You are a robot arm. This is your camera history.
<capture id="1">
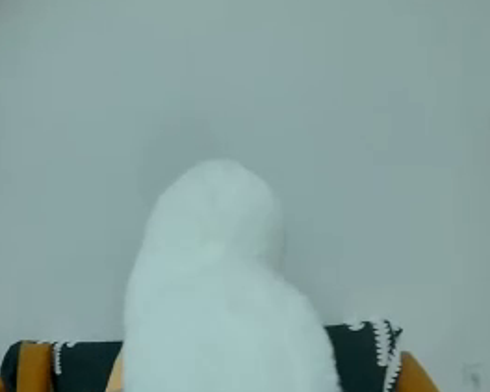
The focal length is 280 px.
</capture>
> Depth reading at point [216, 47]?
799 millimeters.
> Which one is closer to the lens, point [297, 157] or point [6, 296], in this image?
Point [297, 157].
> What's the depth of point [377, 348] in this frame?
660 millimeters.
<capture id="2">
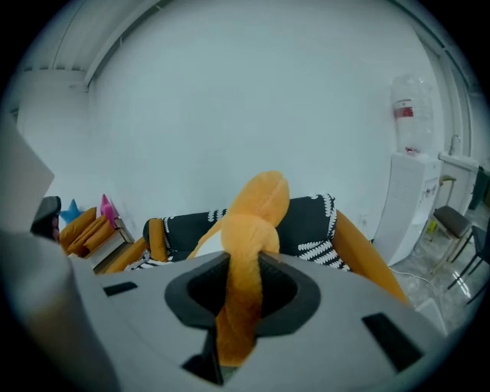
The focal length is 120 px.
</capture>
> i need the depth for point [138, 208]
941 millimeters.
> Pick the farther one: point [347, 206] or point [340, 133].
Point [347, 206].
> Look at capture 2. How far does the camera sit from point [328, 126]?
466 millimeters.
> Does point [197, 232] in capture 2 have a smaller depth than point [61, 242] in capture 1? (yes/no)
Yes.
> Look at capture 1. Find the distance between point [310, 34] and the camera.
759 millimeters.
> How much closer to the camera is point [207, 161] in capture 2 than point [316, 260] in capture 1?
111 millimeters.
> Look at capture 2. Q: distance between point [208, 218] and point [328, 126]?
880 millimeters.
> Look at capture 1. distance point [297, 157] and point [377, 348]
569 millimeters.
